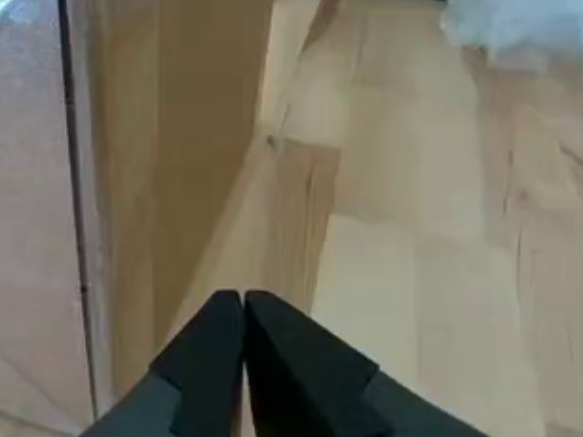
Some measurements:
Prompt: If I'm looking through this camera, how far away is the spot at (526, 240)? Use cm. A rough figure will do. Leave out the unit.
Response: 31

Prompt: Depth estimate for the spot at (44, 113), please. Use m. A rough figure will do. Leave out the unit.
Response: 0.13

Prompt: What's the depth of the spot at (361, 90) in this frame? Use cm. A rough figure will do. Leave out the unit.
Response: 41

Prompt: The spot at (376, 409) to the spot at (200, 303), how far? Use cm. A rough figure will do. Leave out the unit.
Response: 18

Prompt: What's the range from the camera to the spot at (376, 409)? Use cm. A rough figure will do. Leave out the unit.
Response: 7

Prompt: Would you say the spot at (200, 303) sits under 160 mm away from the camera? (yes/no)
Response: No

